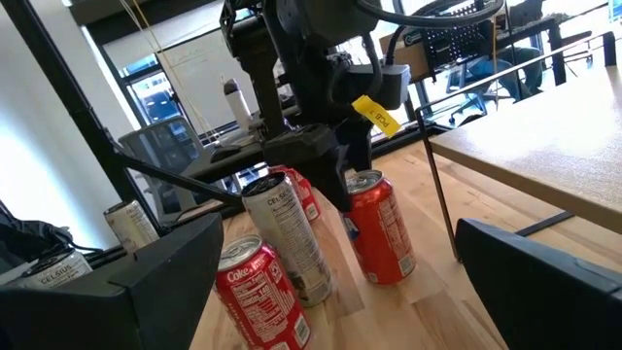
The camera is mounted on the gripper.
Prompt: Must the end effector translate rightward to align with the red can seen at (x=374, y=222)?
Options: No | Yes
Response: Yes

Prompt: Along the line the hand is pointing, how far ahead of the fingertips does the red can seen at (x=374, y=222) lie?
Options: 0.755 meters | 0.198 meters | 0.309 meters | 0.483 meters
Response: 0.198 meters

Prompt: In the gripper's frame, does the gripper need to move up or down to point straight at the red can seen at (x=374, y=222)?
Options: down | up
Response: down

